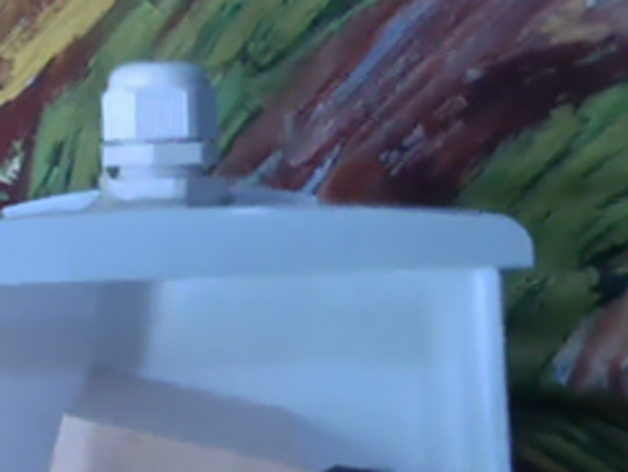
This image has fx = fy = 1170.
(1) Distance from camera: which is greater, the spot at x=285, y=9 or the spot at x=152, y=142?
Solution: The spot at x=285, y=9.
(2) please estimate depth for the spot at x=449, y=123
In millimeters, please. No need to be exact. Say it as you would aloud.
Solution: Four hundred forty-five millimetres.
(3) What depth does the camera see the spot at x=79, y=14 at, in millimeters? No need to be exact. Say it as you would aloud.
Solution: Four hundred thirty-four millimetres.
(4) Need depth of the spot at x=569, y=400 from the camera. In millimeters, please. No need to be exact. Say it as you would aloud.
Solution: Four hundred fifty-two millimetres.
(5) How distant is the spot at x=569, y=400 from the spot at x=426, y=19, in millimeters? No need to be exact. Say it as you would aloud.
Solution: One hundred fifty millimetres.
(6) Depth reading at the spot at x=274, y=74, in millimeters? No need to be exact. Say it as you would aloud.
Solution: Four hundred forty millimetres.
